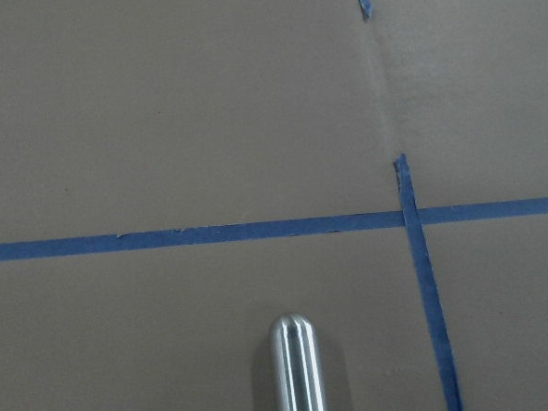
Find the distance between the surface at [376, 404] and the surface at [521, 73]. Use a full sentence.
The actual distance between the surface at [376, 404] and the surface at [521, 73] is close to 23.7 centimeters.
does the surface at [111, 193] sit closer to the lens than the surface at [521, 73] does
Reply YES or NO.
YES
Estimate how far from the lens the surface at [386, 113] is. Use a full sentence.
Relative to the camera, the surface at [386, 113] sits at a depth of 27.7 centimeters.
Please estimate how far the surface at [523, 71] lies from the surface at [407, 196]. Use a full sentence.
The direct distance between the surface at [523, 71] and the surface at [407, 196] works out to 13.1 centimeters.
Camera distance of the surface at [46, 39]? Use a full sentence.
Looking through the camera, the surface at [46, 39] is about 28.3 centimeters away.
